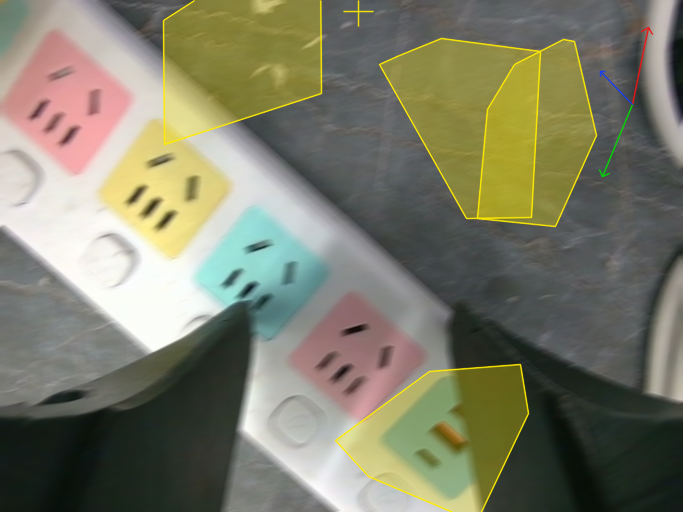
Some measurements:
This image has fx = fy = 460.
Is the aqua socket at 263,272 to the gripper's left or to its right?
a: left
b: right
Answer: a
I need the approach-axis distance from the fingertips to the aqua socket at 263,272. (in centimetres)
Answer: 1.0cm
